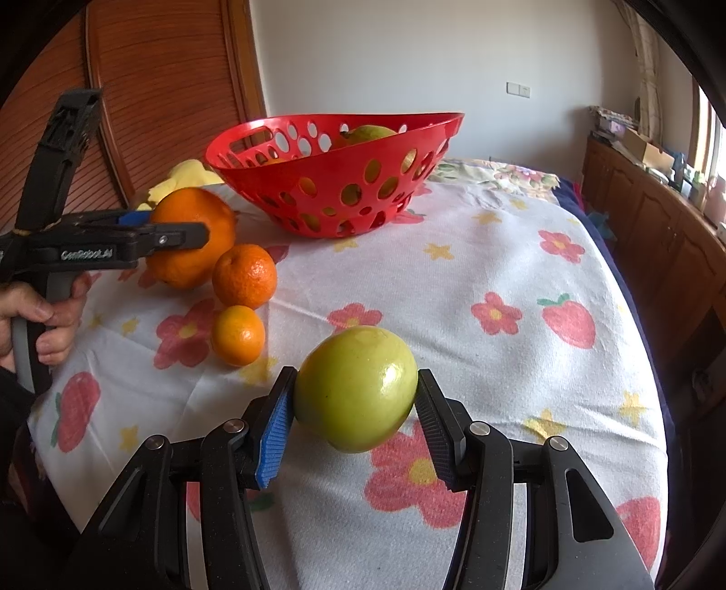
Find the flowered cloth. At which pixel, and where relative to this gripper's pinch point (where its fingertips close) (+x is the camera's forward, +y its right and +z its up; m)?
(499, 253), offset (0.080, 0.119, 0.075)

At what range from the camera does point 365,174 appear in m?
0.17

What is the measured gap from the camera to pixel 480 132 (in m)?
1.56

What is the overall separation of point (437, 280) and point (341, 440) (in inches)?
5.34

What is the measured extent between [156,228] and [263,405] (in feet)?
0.43

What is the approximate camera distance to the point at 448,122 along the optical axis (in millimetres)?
153

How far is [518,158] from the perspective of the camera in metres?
1.58

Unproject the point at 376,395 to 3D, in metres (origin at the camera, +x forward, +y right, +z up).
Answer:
(0.093, 0.007, -0.033)

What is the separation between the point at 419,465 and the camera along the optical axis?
10.7 centimetres

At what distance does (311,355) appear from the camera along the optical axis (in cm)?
10.7

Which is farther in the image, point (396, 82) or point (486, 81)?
point (396, 82)

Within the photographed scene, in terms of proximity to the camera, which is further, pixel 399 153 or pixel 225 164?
pixel 225 164

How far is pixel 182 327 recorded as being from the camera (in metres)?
0.18

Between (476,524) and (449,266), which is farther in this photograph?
(449,266)

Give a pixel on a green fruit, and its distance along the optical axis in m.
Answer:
[356, 388], 0.093 m

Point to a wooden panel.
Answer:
(173, 90)

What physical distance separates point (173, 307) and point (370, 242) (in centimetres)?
17.8

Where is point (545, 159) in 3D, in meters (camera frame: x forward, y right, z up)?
(1.486, 1.373, 1.024)

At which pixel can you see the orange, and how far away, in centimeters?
[193,266], 18.2 centimeters

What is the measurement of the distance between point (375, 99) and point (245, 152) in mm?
1893

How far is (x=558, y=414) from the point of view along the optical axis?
110 millimetres
